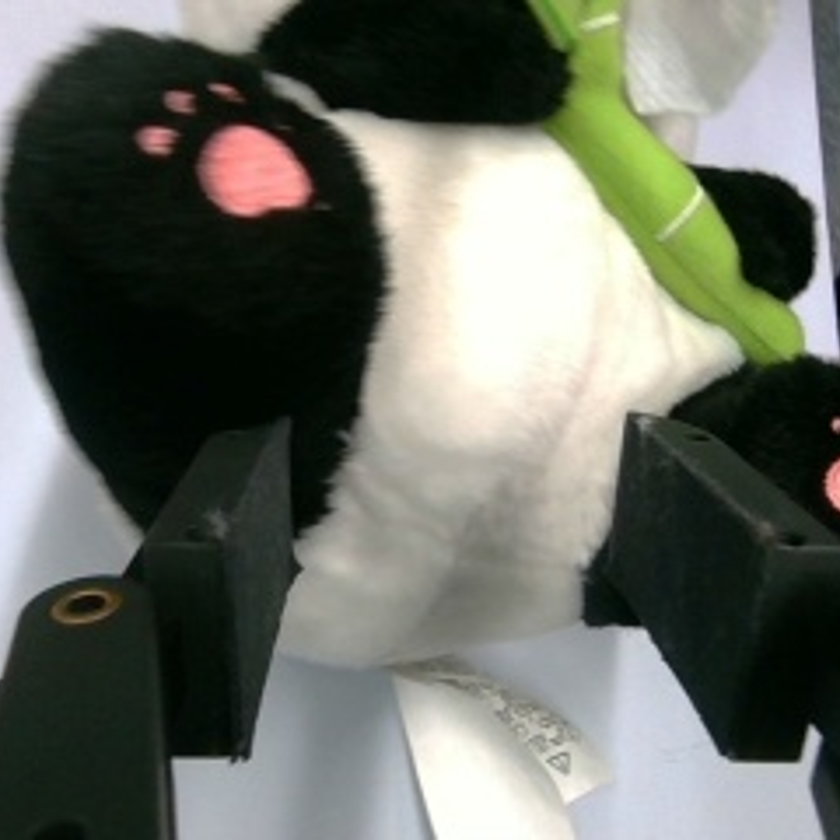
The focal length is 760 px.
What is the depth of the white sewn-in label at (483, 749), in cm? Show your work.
Real span: about 4.8 cm
Edges: (411, 749), (593, 749)
Span in the image = 593 - 411 = 182 px
Depth = focal length * real span / span in the image = 760 * 4.8 / 182 = 20.0 cm
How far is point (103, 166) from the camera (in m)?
0.09
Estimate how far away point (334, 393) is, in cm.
10.6
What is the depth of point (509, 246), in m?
0.12
